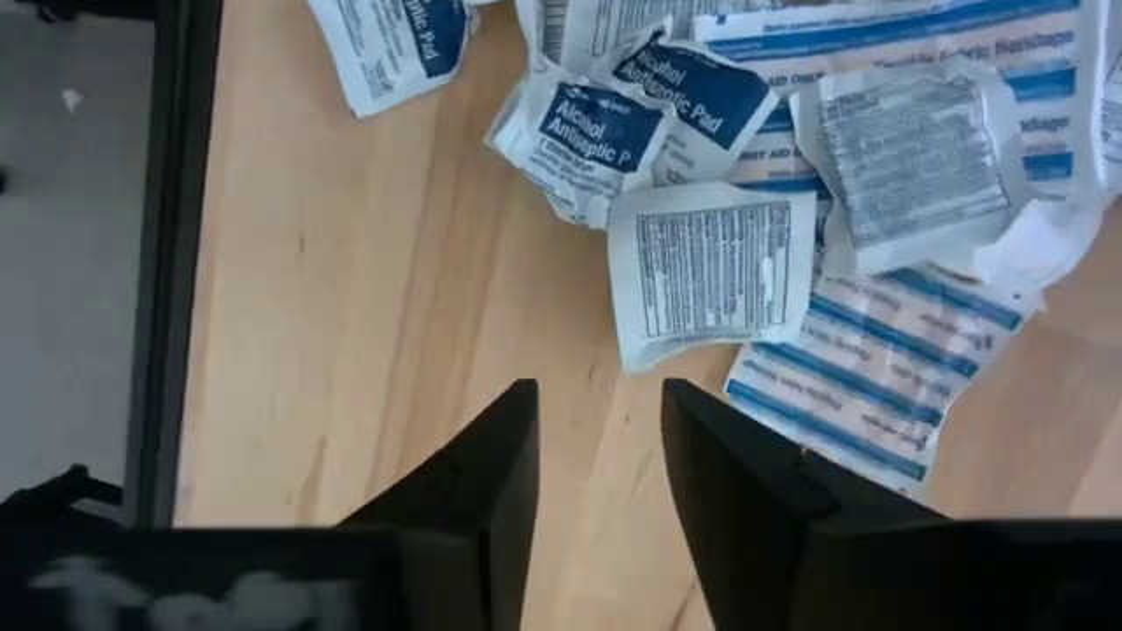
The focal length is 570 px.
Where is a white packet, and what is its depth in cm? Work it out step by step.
Pixel: (716, 263)
Opposite edges: (611, 284), (813, 260)
Size in pixels = sqrt((813 - 611)^2 + (284 - 260)^2) = 203 px
Actual size ≈ 5.2 cm
Distance = focal length * actual size / size in pixels = 570 * 5.2 / 203 = 14.6 cm
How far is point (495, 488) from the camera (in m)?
0.066
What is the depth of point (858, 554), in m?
0.053
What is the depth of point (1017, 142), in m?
0.132
